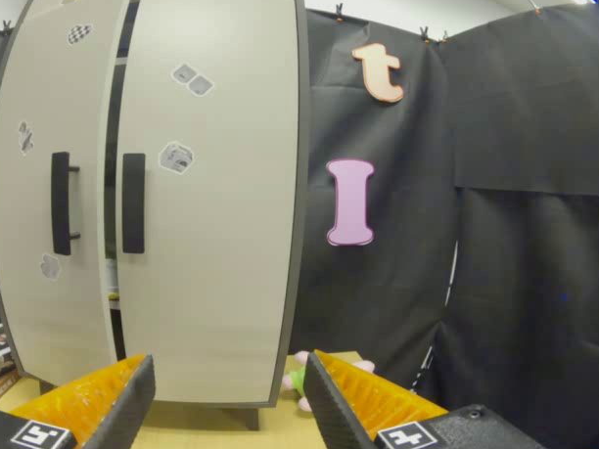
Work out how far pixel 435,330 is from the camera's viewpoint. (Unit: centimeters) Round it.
116 centimeters
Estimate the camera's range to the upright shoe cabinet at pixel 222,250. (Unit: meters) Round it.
0.41 meters
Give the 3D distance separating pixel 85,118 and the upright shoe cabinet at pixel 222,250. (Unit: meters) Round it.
0.27 meters
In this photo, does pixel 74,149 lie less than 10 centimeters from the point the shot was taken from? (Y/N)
N
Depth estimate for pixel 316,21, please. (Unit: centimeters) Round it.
94 centimeters
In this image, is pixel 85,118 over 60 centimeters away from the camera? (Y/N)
N
